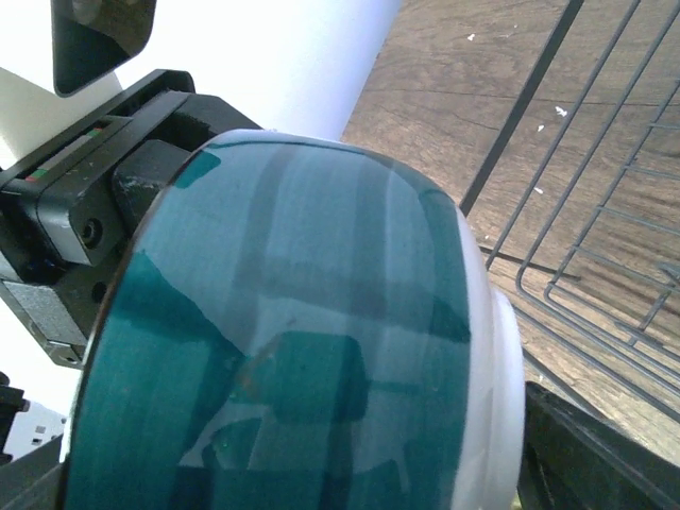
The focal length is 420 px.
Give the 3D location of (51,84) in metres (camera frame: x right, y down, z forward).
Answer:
(-0.065, -0.039, 0.093)

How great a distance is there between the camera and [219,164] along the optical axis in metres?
0.066

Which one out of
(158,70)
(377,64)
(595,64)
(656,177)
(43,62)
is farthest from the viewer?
(377,64)

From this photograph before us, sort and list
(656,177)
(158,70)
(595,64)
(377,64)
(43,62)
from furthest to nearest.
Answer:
1. (377,64)
2. (595,64)
3. (656,177)
4. (158,70)
5. (43,62)

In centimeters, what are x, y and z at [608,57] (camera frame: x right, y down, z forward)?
(21.5, -15.7, 32.6)

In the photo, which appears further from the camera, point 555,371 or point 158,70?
point 555,371

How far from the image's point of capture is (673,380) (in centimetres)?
23.7

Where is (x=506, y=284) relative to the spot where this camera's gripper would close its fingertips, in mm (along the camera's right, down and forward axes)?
(140, -10, 254)

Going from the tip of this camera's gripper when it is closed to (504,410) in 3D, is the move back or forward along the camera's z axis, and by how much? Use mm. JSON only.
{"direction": "back", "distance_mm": 27}

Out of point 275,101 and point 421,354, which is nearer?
point 421,354

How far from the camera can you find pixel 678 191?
0.261 m

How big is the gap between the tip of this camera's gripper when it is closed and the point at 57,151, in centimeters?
10.1

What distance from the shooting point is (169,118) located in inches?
5.06

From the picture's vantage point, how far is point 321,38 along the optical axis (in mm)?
680

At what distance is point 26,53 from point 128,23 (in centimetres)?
2.8

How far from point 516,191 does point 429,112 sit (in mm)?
188

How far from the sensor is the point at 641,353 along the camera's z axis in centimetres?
23.4

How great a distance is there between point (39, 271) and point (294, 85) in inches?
25.73

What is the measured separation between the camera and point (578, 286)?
0.975 feet

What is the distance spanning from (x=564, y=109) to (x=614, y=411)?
9.39 inches

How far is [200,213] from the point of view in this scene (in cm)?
6.1

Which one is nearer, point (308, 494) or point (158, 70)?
point (308, 494)

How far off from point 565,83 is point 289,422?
1.305 feet

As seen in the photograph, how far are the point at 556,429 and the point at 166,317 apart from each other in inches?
2.73

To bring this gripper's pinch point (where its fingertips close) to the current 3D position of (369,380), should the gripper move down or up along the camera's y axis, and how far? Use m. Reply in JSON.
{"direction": "up", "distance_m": 0.018}

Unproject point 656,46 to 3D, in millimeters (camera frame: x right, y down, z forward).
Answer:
(229, -151, 296)

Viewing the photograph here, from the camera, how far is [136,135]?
0.117 metres
